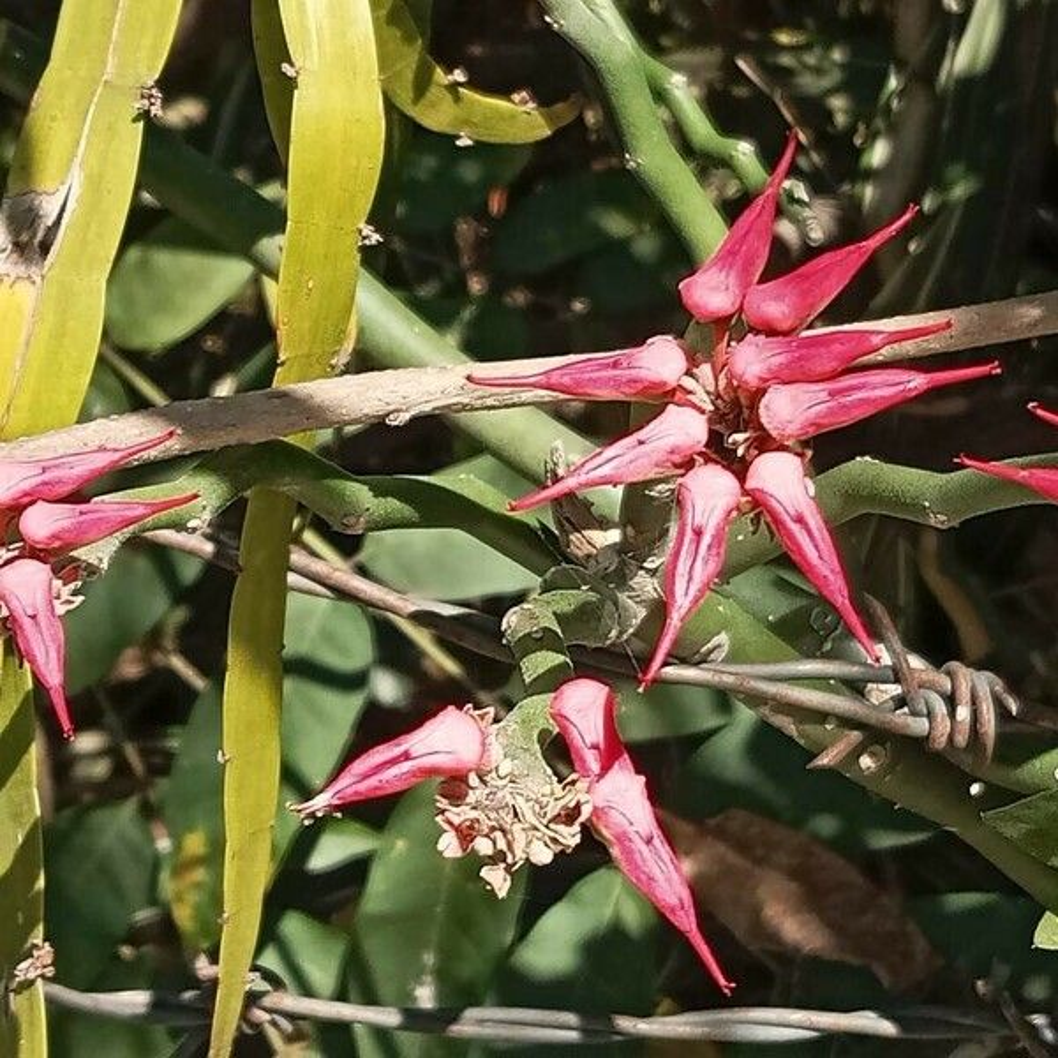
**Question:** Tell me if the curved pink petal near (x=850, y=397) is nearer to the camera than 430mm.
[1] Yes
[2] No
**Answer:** 1

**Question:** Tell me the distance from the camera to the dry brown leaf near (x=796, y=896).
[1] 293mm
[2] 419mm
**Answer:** 1

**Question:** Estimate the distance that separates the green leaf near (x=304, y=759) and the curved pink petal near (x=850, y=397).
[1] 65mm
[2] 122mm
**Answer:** 2

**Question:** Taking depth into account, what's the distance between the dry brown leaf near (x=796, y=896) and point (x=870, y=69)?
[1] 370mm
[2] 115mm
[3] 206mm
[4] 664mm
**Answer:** 2

